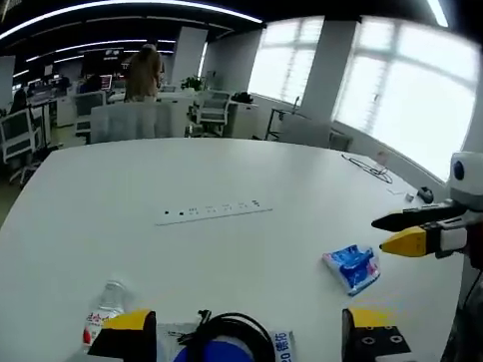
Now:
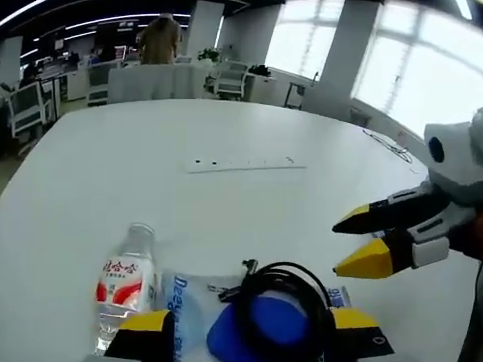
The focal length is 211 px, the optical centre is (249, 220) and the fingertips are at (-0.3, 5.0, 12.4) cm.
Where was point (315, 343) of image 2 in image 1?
out of view
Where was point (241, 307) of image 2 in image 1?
[195, 350]
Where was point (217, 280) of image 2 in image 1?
[176, 327]
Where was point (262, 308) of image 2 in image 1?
[214, 350]
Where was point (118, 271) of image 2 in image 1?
[97, 321]
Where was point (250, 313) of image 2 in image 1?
[204, 354]
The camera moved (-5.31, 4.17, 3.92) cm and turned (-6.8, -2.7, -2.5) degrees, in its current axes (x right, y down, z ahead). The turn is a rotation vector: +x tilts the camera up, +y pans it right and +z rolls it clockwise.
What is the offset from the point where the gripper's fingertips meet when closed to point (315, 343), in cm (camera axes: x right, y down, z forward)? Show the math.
In image 1: out of view, so can't triangulate
Depth by eye: about 18.0 cm
Right of the camera: about 6.8 cm
Down from the camera: about 12.6 cm
Offset = (right, down, depth) - fingertips = (6.8, 12.6, 18.0) - (-0.3, 5.0, 12.4) = (7.1, 7.6, 5.6) cm
Would the fingertips close on that exact spot? no
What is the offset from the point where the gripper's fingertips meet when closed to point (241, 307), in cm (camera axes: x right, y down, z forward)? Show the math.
In image 1: (195, 350)
Lens distortion: too large to triangulate
Depth by eye: about 18.7 cm
Right of the camera: about -0.7 cm
Down from the camera: about 8.3 cm
Offset = (right, down, depth) - fingertips = (-0.7, 8.3, 18.7) - (-0.3, 5.0, 12.4) = (-0.4, 3.3, 6.3) cm
Would the fingertips close on that exact spot? no
